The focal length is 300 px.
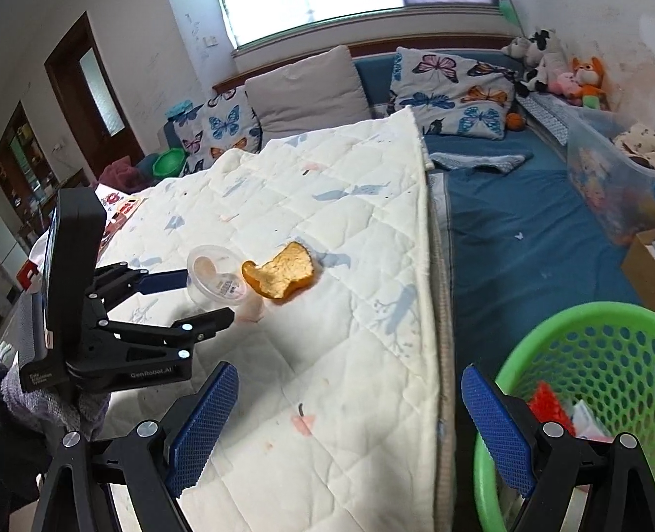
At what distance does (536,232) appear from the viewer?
0.620 metres

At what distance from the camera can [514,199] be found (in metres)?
0.728

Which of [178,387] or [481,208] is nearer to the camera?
[178,387]

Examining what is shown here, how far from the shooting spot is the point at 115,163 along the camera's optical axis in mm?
1463

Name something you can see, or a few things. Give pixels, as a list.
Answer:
- laundry basket [643,408]

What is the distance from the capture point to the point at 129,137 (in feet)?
6.365

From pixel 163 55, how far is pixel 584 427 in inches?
96.34

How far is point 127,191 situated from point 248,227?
60.58 inches

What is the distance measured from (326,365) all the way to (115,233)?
0.585 meters

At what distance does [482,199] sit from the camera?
0.764m

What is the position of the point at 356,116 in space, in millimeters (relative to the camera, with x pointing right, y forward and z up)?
(130, 1347, 730)

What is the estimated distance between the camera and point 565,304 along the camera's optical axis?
468 mm

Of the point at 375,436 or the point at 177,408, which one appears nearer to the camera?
the point at 177,408

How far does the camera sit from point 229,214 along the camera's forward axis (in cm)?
40.9

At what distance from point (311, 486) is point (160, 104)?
236.1cm

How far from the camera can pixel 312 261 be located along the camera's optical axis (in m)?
0.285

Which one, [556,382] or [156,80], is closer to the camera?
[556,382]

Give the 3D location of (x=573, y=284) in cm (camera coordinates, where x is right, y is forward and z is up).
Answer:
(52.0, 48.8, -3.1)
